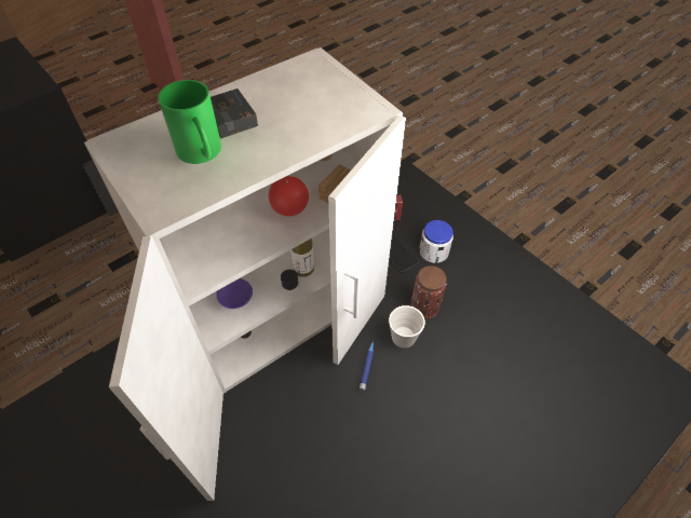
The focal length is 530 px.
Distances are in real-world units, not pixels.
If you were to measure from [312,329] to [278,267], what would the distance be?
22.3cm

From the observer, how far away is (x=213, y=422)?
1189 mm

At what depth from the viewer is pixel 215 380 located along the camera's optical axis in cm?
122.8

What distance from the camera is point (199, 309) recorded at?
47.58 inches

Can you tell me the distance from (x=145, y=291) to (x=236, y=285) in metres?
0.460

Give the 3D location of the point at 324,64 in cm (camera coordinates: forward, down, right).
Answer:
(109.3, -40.2, -4.3)

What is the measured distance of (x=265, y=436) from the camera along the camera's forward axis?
1.253 meters

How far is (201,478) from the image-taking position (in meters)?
1.063

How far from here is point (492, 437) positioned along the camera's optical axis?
125.4 centimetres

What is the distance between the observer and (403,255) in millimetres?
1567

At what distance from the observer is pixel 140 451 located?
1230 millimetres

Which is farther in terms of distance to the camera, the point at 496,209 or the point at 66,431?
the point at 496,209

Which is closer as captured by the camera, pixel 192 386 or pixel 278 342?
pixel 192 386

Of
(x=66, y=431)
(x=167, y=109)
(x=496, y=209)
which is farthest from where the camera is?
(x=496, y=209)

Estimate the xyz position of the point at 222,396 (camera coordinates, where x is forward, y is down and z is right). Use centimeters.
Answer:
(130.7, 33.9, -30.2)

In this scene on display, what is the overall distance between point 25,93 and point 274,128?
1.515 meters

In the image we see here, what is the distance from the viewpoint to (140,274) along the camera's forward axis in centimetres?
77.4

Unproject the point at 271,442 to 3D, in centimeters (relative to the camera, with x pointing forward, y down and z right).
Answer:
(124.4, 43.2, -17.3)

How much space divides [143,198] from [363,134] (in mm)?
400

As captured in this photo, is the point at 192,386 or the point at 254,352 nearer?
the point at 192,386

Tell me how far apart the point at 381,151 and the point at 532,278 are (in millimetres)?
782

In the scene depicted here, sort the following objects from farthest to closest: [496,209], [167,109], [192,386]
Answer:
[496,209]
[192,386]
[167,109]

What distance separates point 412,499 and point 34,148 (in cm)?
190.7
